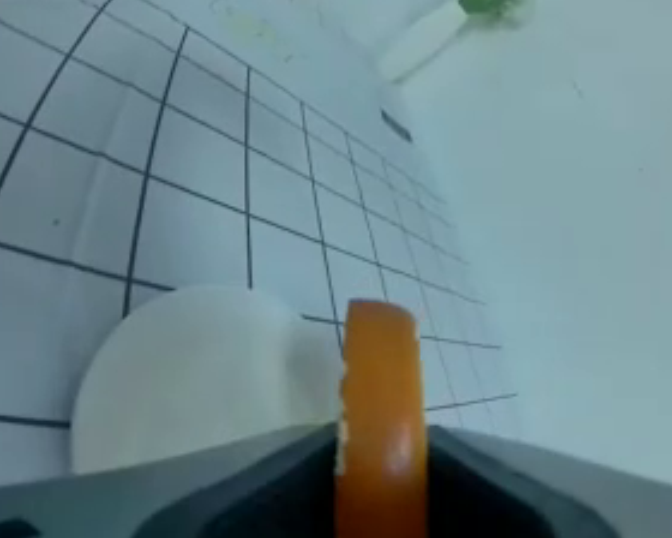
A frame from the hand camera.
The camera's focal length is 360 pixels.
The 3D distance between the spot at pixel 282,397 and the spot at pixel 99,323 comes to 10 cm.
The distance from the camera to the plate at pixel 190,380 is 16 cm.
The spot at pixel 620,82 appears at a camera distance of 40 cm.
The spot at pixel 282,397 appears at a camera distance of 19 cm.
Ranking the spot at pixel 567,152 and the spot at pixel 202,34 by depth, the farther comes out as the spot at pixel 567,152.
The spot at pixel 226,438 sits 16 cm from the camera.
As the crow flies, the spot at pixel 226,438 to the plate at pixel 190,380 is 3 cm.
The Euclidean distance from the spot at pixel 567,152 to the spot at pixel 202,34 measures 50 cm.
